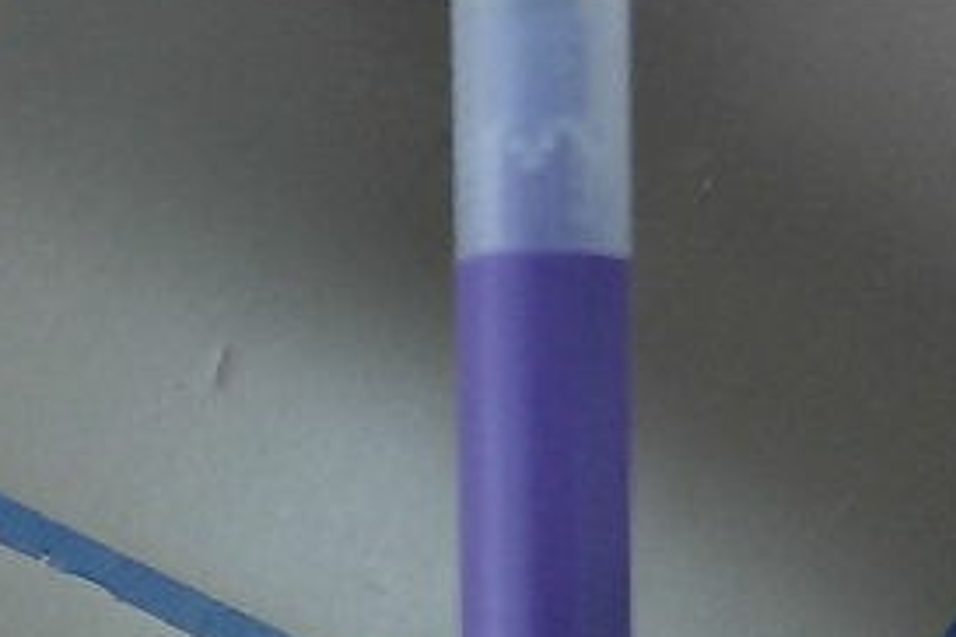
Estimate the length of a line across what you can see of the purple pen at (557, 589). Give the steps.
Actual size ≈ 1.5 cm
Endpoints: (464, 590), (628, 589)
Size in pixels = √((628 − 464)² + (590 − 589)²) = 164 px
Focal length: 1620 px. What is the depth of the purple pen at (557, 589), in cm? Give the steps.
Depth = focal length × actual size ÷ size in pixels = 1620 × 1.5 ÷ 164 = 14.8 cm
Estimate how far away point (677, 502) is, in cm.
33.4
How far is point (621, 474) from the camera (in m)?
0.147
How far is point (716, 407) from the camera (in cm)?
32.6
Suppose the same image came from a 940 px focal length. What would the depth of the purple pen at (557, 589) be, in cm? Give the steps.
Depth = focal length × actual size ÷ size in pixels = 940 × 1.5 ÷ 164 = 8.6 cm
